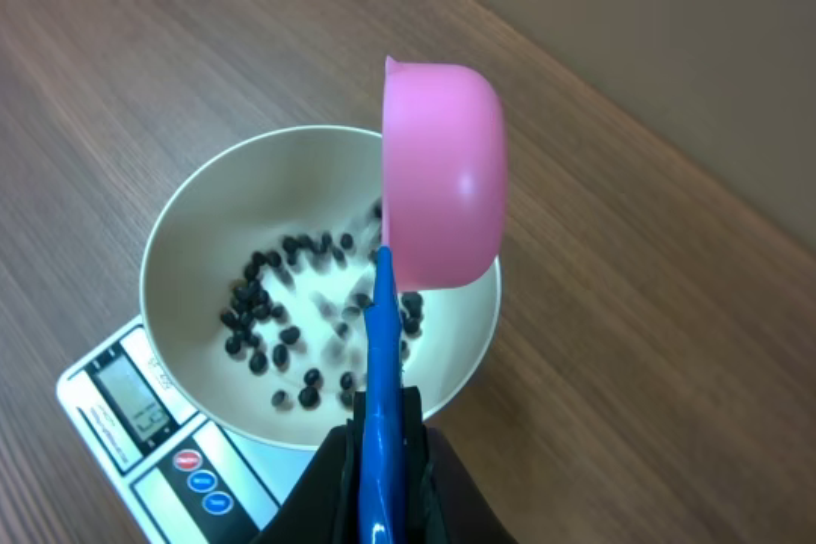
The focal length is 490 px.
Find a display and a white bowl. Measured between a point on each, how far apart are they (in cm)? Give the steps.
Display: at (118, 377), depth ≈ 28.2 cm
White bowl: at (290, 183), depth ≈ 28.5 cm
Difference in the image plane ≈ 15.0 cm
Depth difference = 28.5 − 28.2 = 0.3 cm
Total distance = √(difference in the image plane² + depth difference²) = √(15.0² + 0.3²) = 15.0 cm
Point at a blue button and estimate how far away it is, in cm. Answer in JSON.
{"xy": [216, 503], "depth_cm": 25.7}
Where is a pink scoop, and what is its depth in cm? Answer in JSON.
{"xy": [445, 145], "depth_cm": 12.8}
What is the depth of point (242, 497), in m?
0.258
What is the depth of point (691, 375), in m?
0.330
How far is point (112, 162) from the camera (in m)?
0.369
